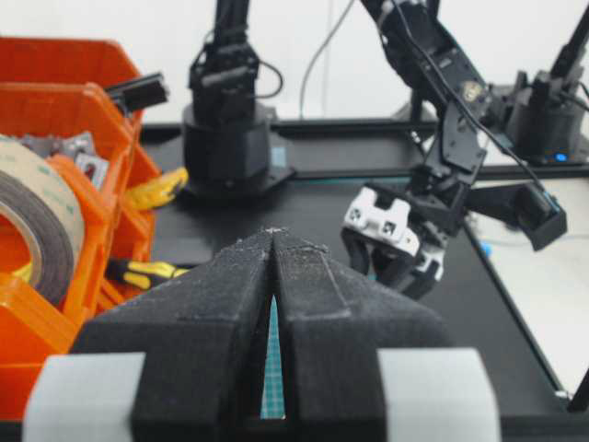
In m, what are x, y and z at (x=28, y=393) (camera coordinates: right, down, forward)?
(-0.113, 0.079, 0.260)

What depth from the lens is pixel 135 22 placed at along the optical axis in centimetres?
136.2

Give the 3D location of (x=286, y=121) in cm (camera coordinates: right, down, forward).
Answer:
(0.5, -15.8, 96.0)

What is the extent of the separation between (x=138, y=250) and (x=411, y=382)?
1.426 feet

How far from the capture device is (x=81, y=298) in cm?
28.5

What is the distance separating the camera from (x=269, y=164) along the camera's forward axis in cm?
83.0

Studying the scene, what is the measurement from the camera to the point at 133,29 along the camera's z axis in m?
1.370

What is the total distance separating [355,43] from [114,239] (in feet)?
3.622

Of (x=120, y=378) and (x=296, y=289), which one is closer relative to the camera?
(x=120, y=378)

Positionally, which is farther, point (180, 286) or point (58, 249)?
point (58, 249)

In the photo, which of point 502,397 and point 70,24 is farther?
point 70,24

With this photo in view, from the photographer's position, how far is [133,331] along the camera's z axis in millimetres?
73

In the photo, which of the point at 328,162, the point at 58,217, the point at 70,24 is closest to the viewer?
the point at 58,217

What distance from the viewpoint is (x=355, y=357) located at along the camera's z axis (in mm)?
69

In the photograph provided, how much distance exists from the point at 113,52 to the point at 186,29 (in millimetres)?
948

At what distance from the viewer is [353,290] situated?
0.094 m

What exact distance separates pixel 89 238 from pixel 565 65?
74.4 cm

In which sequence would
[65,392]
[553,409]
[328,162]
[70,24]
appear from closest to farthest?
[65,392] < [553,409] < [328,162] < [70,24]

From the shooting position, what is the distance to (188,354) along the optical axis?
6.9 cm

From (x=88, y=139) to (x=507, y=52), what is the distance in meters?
1.445

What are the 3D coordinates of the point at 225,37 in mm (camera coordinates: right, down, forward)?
(-67, -208, 675)

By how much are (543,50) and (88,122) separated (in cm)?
148.8

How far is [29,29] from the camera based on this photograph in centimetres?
136.1
